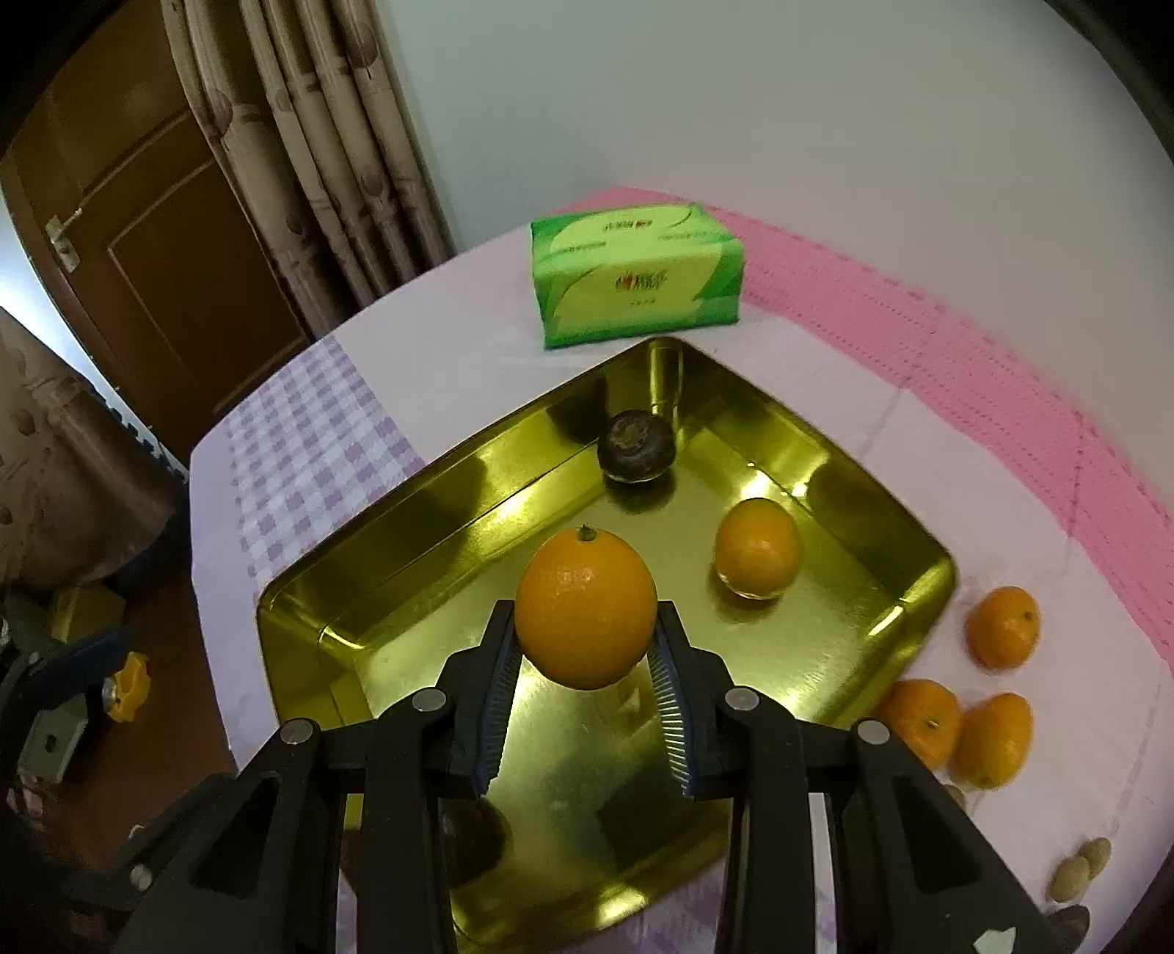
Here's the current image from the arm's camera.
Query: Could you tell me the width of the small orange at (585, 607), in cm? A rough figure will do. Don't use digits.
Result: three centimetres
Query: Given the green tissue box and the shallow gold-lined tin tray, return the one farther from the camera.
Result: the green tissue box
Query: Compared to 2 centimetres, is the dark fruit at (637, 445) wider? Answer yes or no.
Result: yes
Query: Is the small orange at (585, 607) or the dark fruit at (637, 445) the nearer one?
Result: the small orange
